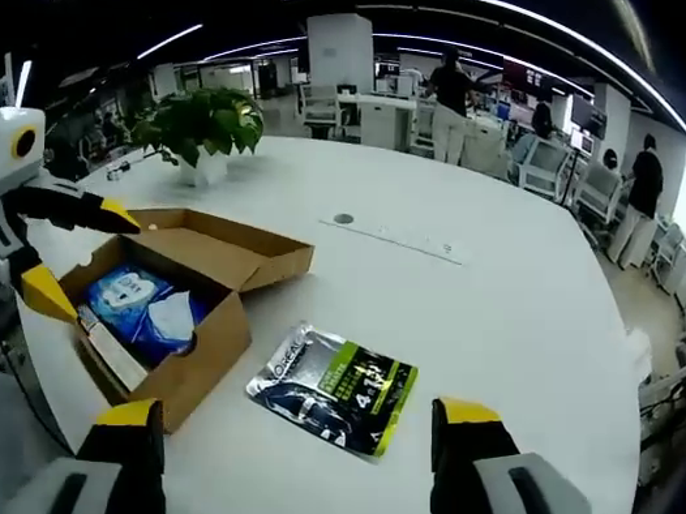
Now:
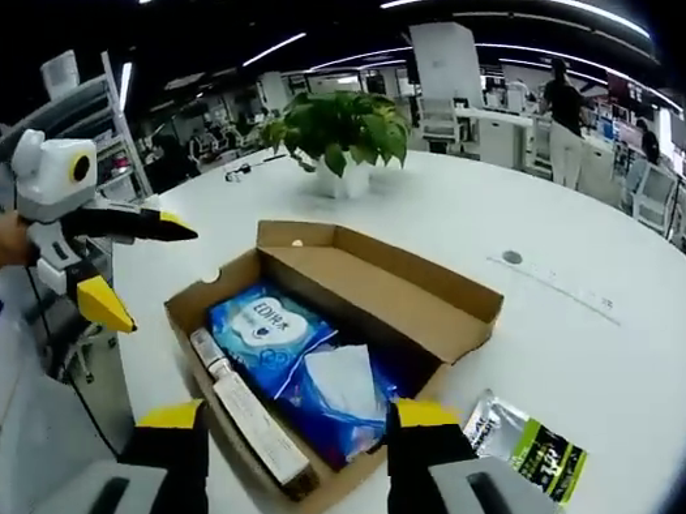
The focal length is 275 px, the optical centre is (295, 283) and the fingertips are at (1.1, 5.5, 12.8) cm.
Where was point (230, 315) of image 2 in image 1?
[102, 290]
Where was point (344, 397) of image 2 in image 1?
[172, 328]
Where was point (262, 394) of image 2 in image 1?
[124, 340]
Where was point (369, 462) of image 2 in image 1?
[183, 364]
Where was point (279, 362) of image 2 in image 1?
[134, 315]
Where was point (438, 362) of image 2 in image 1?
[229, 291]
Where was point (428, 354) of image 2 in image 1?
[223, 287]
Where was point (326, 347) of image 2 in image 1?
[163, 298]
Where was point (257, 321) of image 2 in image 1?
[120, 290]
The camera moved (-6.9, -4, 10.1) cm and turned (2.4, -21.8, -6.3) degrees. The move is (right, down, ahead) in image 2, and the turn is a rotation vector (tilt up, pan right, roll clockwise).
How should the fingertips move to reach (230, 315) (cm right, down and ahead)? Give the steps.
Match in image 1: (102, 290)
Lens distortion: too large to triangulate
Depth ≈ 36.3 cm
Right of the camera ≈ -8.9 cm
Down from the camera ≈ 4.3 cm
From the fingertips = (right, down, depth) - fingertips = (-8.9, 4.3, 36.3) - (1.1, 5.5, 12.8) = (-10.0, -1.2, 23.5) cm
Would the fingertips close on that exact spot? no
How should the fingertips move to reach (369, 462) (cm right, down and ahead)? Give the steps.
Match in image 1: (183, 364)
Lens distortion: too large to triangulate
Depth ≈ 15.9 cm
Right of the camera ≈ 5.2 cm
Down from the camera ≈ 12.6 cm
From the fingertips = (right, down, depth) - fingertips = (5.2, 12.6, 15.9) - (1.1, 5.5, 12.8) = (4.1, 7.1, 3.1) cm
Would the fingertips close on that exact spot? no
